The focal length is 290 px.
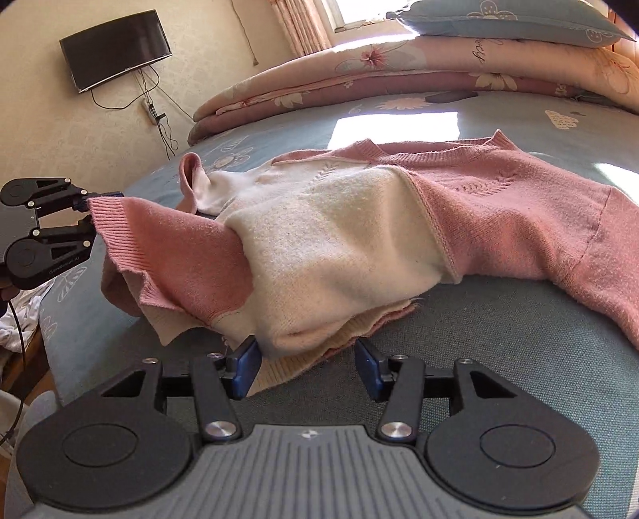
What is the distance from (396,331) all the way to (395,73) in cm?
86.7

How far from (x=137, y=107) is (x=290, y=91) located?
4.035 ft

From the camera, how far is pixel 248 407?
16.6 centimetres

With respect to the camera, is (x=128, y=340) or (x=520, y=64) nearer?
(x=128, y=340)

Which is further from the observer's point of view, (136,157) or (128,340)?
(136,157)

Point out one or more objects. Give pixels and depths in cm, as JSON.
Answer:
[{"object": "power strip", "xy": [149, 109], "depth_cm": 152.2}, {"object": "ribbed pink hem", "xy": [107, 223], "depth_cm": 20.2}]

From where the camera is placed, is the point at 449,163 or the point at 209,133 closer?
the point at 449,163

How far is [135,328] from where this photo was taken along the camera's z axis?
0.276 metres

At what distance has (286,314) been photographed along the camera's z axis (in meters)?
0.127

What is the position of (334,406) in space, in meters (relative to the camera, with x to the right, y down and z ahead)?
(0.014, 0.072, 0.151)

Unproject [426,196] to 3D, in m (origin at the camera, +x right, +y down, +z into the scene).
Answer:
(0.066, -0.044, 0.155)

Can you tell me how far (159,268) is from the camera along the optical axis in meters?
0.202

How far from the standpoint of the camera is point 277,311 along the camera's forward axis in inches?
5.01

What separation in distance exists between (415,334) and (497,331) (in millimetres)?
51

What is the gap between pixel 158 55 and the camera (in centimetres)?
137.0

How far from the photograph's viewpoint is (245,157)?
0.642 m

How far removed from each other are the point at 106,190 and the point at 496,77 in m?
1.960

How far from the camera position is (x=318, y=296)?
13.7cm
